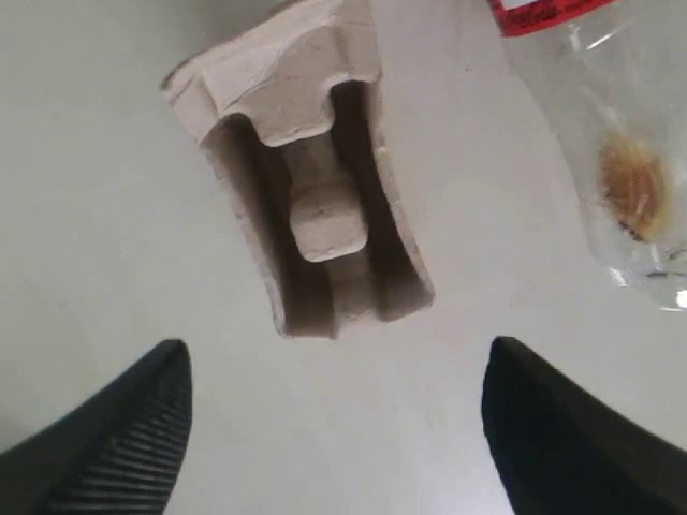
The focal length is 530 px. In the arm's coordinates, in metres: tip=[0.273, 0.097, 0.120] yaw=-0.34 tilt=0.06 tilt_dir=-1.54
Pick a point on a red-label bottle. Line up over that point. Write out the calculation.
Red-label bottle: pixel (627, 162)
Where the gripper would land: (333, 235)
Error right in the picture ≈ 0.130 m
Error up in the picture ≈ 0.015 m
Picture right, in the arm's axes = (cos(yaw), sin(yaw)) = (cos(-0.34), sin(-0.34)) = (0.943, -0.333)
Picture up, in the arm's axes = (-sin(yaw), cos(yaw)) = (0.333, 0.943)
Move = error right * picture right + error up * picture up = 0.130 * (0.943, -0.333) + 0.015 * (0.333, 0.943) = (0.128, -0.029) m
Target = tip + move = (0.273, 0.097) + (0.128, -0.029) = (0.401, 0.068) m
Length of the move = sqrt(0.128^2 + (-0.029)^2) = 0.131 m
Lined up already (within 0.02 m)? 0.131 >= 0.02, so no
